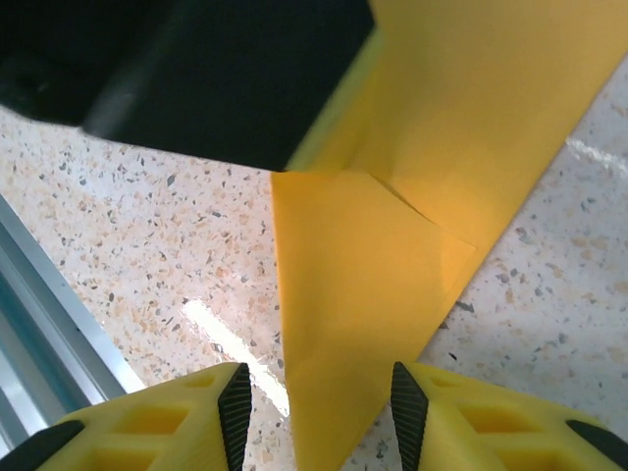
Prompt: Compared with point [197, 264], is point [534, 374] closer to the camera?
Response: yes

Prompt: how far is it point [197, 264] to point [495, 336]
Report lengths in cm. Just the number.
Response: 10.7

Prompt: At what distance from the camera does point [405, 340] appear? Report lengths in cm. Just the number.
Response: 12.1

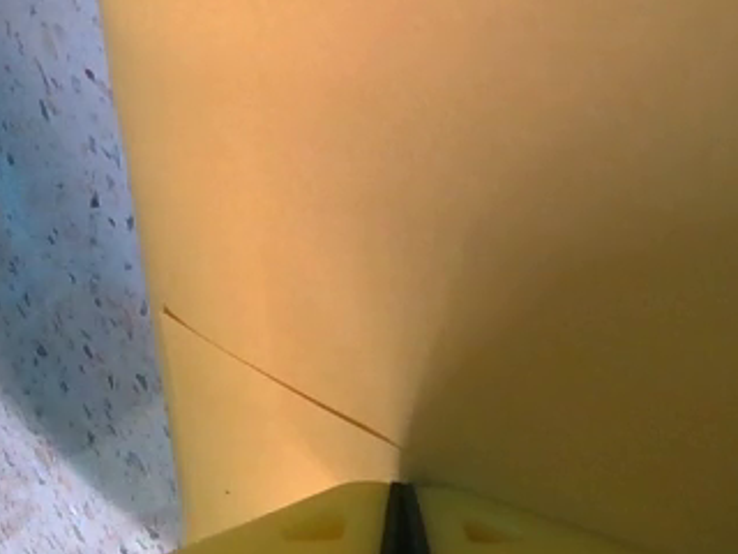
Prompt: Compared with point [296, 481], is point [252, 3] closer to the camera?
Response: yes

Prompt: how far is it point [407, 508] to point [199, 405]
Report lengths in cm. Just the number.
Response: 4.9

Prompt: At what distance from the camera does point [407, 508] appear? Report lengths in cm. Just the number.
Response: 8.3

